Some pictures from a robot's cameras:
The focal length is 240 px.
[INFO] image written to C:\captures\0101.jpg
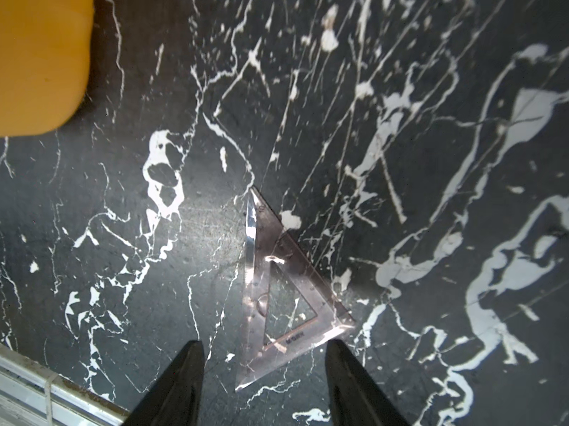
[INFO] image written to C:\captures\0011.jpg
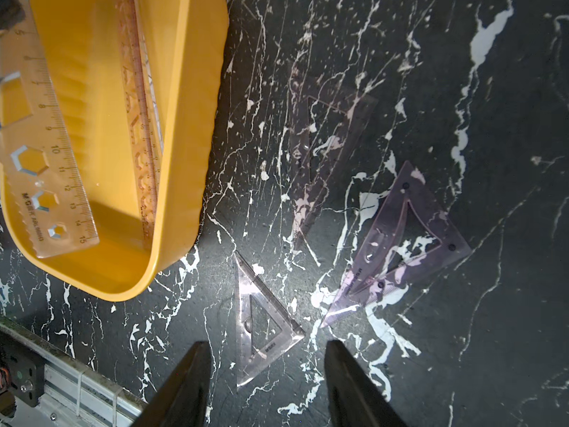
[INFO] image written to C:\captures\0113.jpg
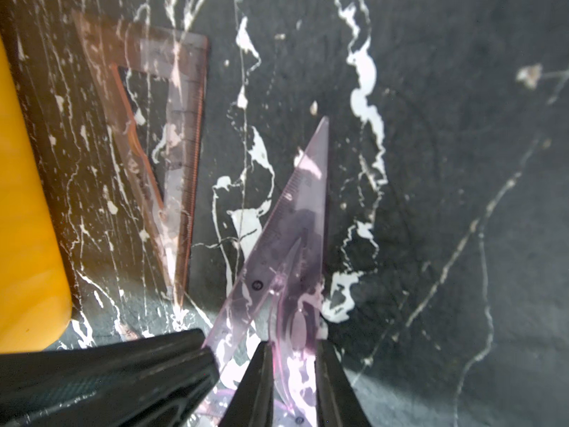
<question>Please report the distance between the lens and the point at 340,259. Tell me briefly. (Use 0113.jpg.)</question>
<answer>Maybe 84 millimetres.</answer>
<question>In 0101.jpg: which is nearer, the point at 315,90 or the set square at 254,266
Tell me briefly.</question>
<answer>It's the point at 315,90.</answer>
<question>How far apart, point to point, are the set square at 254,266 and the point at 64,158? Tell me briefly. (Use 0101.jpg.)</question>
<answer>approx 125 millimetres</answer>
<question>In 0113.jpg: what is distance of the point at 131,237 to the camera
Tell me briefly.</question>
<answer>Roughly 127 millimetres.</answer>
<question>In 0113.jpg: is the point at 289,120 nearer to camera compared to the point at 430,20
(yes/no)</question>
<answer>No.</answer>
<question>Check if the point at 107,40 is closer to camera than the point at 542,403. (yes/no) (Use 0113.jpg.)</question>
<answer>No.</answer>
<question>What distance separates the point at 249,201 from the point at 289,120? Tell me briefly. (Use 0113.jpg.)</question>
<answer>My estimate is 32 millimetres.</answer>
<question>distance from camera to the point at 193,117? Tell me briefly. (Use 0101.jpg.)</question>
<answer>It's 114 millimetres away.</answer>
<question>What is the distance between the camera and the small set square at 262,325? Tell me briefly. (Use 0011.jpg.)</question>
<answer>It's about 207 millimetres away.</answer>
